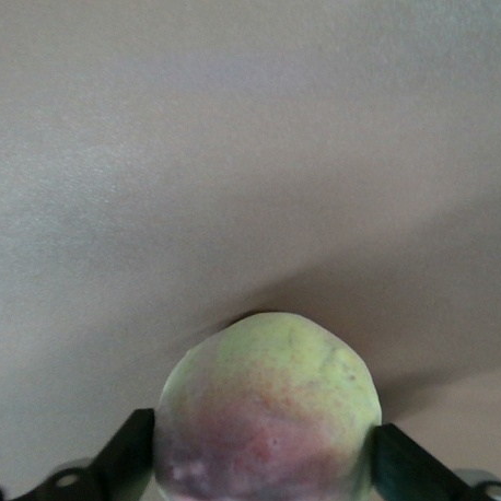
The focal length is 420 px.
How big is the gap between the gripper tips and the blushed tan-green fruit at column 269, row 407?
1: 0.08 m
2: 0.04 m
2
